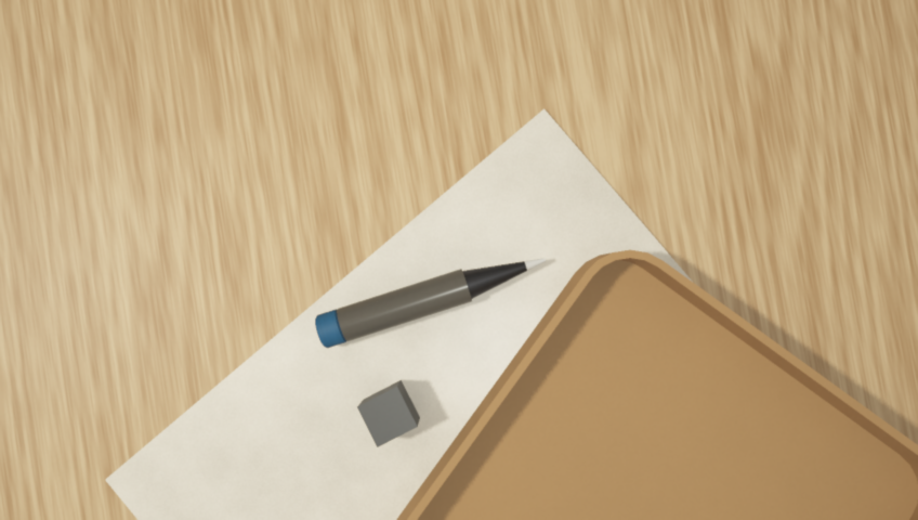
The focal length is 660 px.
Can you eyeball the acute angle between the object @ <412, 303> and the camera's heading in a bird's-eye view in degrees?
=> approximately 75°
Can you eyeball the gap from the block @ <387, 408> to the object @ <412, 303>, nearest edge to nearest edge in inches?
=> approximately 1.0in
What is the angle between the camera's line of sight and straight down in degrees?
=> approximately 2°
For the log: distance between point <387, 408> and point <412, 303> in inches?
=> approximately 1.9in
